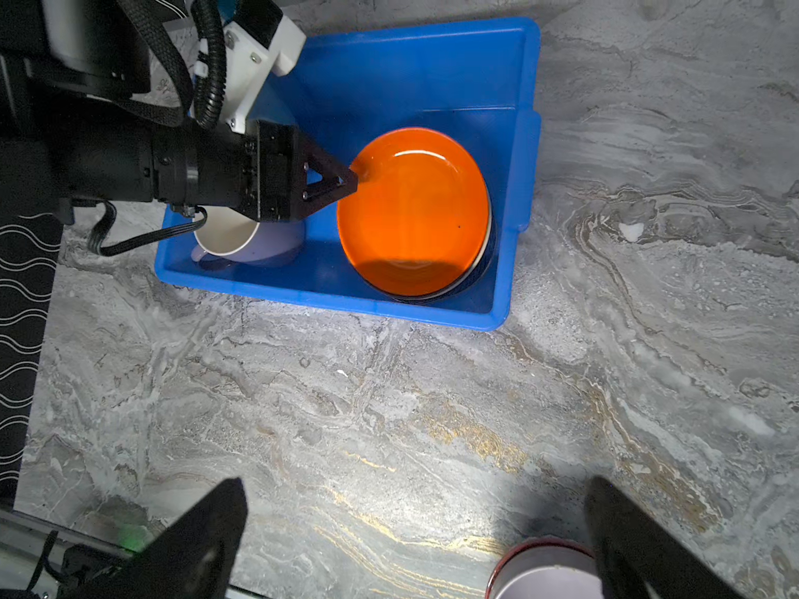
Need to align with the bright blue plastic bin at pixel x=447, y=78: what's my horizontal and vertical correction? Answer in a sentence.
Answer: Aligning the claw with the bright blue plastic bin in the gripper's own frame takes 0.039 meters to the right and 0.118 meters up.
What's the lateral misalignment of the orange plate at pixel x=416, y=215 relative to the jaws? Answer in a sentence.
Answer: Laterally, the orange plate lies away from the gripper tips by 0.006 meters to the right.
Could you estimate how far the bright blue plastic bin is from the camera? Answer in a sentence.
Answer: Along the camera's viewing axis, the bright blue plastic bin is 0.353 meters out.
What forward distance along the gripper's axis separates the fingertips from the orange plate? Answer in a sentence.
Answer: The forward distance from the fingertips along the approach axis to the orange plate is 0.298 meters.
